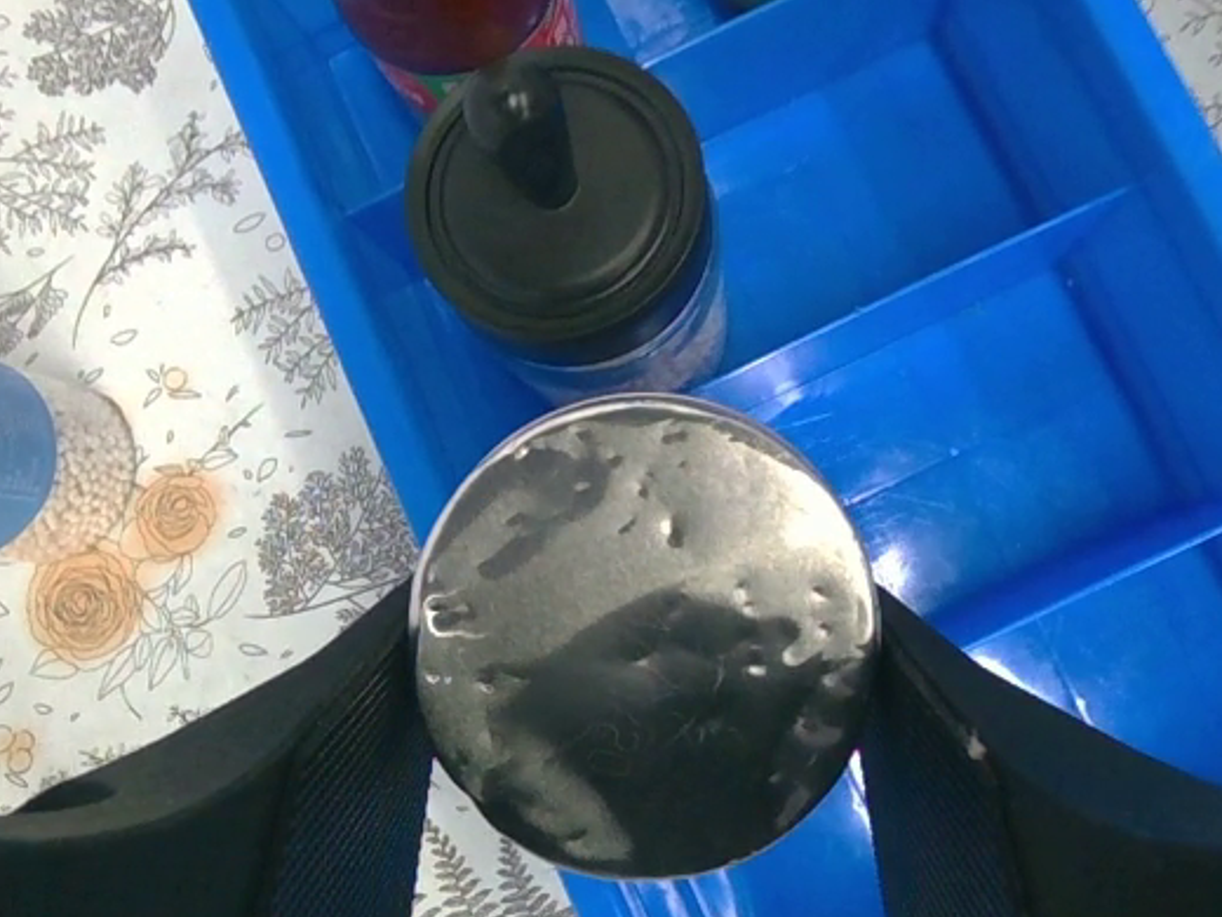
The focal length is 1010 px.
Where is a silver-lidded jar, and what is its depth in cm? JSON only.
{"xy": [645, 631], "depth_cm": 11.7}
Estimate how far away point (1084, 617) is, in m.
0.29
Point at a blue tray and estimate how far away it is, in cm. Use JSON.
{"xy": [1171, 365], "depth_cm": 26.1}
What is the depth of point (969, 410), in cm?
29.8
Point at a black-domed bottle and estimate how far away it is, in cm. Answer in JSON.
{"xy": [560, 191], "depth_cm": 19.1}
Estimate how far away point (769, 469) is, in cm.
11.8
